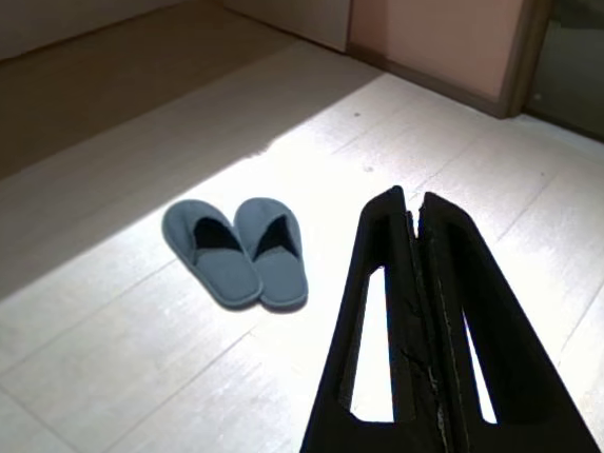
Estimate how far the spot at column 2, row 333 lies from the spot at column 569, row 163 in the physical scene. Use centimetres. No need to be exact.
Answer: Around 115 centimeters
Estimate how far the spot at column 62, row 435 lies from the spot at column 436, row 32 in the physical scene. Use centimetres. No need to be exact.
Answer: Around 120 centimeters
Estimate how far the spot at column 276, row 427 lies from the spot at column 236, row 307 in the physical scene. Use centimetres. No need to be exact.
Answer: Around 23 centimeters
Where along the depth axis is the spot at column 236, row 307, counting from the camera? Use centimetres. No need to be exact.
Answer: Around 107 centimeters
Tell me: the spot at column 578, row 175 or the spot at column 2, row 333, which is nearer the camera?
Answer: The spot at column 2, row 333
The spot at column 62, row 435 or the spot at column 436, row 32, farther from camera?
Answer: The spot at column 436, row 32
